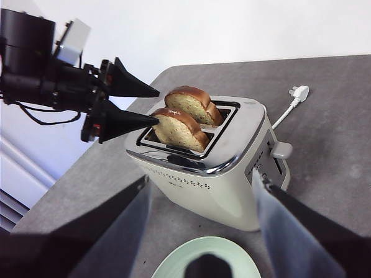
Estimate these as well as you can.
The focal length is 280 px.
what's the side-to-side gap from the fingers to the plate at column 243, row 264
No need to be exact.
0.06 m right

Approach-axis distance from fingertips to the plate at column 243, row 264, please. No need to be exact.
about 0.21 m

Determine, in the wrist camera frame, whether the TCP must shift up or down to point straight at the plate at column 243, row 264.
down

